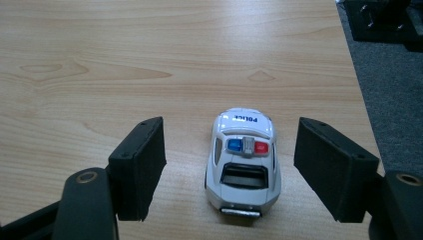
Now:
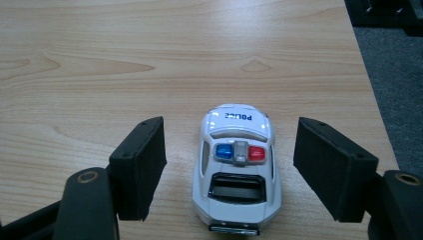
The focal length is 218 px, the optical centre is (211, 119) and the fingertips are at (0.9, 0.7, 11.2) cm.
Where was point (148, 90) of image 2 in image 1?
[165, 94]
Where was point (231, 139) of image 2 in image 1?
[240, 136]
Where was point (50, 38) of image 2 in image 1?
[79, 46]
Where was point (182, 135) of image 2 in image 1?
[195, 134]
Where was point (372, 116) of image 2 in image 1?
[362, 123]
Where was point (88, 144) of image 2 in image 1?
[113, 139]
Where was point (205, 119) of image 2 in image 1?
[217, 120]
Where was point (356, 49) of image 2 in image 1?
[350, 64]
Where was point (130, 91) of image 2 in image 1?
[150, 95]
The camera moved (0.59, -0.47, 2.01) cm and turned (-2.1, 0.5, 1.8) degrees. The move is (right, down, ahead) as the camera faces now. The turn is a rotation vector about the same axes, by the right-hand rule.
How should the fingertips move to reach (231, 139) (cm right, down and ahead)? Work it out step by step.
Match in image 1: (240, 136)
Lens distortion: small
Corrected for the turn = (240, 136) rotated by (2.1, -0.5, -1.8) degrees = (238, 127)
Shift in y = 127 - 139 = -12 px
Pixels from centre = 127 - 119 = 8 px
Depth = (focal length * move down - pixels from centre * move ahead) / shift = (218 * (-0.47) - 8 * 2.01) / (-12) = (-102.46 - 16.08) / (-12) = -118.54 / (-12) = 9.9 cm
Right of the camera = (x - centre x) * depth / focal length = (231 - 211) * 9.9 / 218 = 0.9 cm
Down from the camera = (y - centre y) * depth / focal length = (139 - 119) * 9.9 / 218 = 0.9 cm
Offset = (right, down, depth) - fingertips = (0.9, 0.9, 9.9) - (0.9, 0.7, 11.2) = (0.0, 0.2, -1.3) cm
Is that point where the fingertips would close? yes
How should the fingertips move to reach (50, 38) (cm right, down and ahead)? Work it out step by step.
Match in image 1: (79, 46)
Lens distortion: small
Corrected for the turn = (79, 46) rotated by (2.1, -0.5, -1.8) degrees = (72, 41)
Shift in x = 72 - 50 = 22 px
Pixels from centre = 72 - 211 = -139 px
Depth = (focal length * move right - pixels from centre * move ahead) / shift = (218 * 0.59 - (-139) * 2.01) / 22 = (128.62 - (-279.39)) / 22 = 408.01 / 22 = 18.5 cm
Right of the camera ~ -13.8 cm
Down from the camera ~ -7.0 cm
Offset = (right, down, depth) - fingertips = (-13.8, -7.0, 18.5) - (0.9, 0.7, 11.2) = (-14.7, -7.7, 7.3) cm
Is that point where the fingertips would close? no
